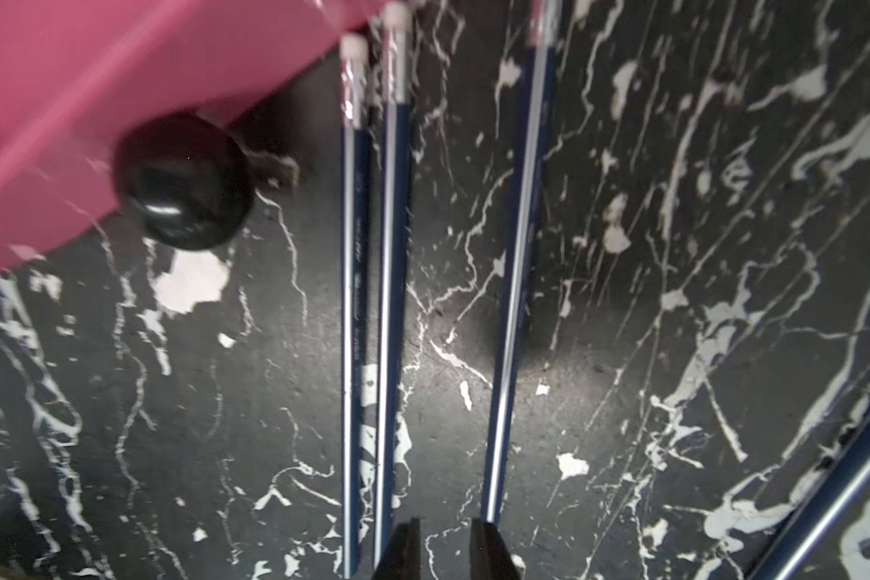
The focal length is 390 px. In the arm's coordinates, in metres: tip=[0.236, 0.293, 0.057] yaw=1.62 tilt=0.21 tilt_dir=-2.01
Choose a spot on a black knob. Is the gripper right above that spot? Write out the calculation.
Black knob: pixel (181, 164)
Going straight down, the gripper lands at: (474, 427)
Error right in the image ≈ -0.065 m
Error up in the image ≈ 0.080 m
Image right, in the arm's axes = (cos(yaw), sin(yaw)) = (cos(1.62), sin(1.62)) = (-0.049, 0.999)
Image up, in the arm's axes = (-sin(yaw), cos(yaw)) = (-0.999, -0.049)
Move = error right × image right + error up × image up = -0.065 × (-0.049, 0.999) + 0.080 × (-0.999, -0.049) = (-0.077, -0.069) m
Goal = tip + move = (0.236, 0.293) + (-0.077, -0.069) = (0.159, 0.224) m
Distance to move = √((-0.077)² + (-0.069)²) = 0.103 m
Lined up (within 0.02 m)? 0.103 ≥ 0.02, so no
